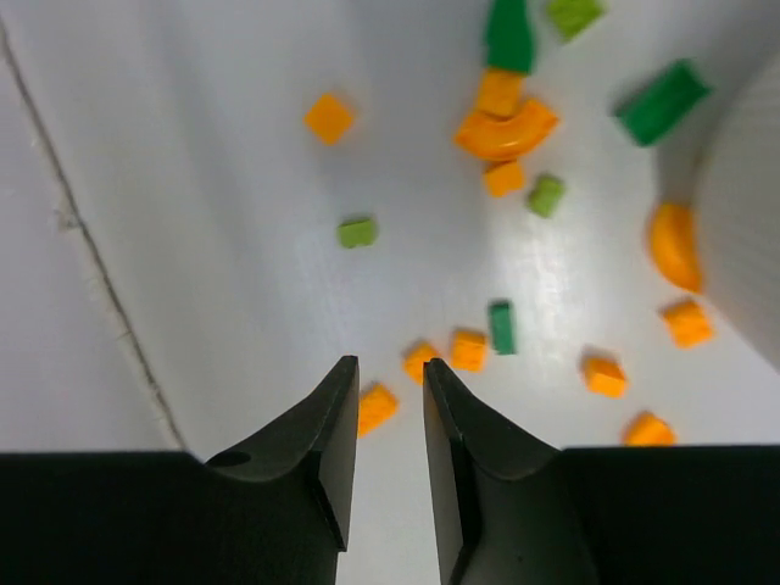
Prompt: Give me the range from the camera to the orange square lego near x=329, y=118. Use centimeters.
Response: About 20.8 centimeters from the camera.

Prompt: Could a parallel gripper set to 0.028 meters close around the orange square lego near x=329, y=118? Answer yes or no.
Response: yes

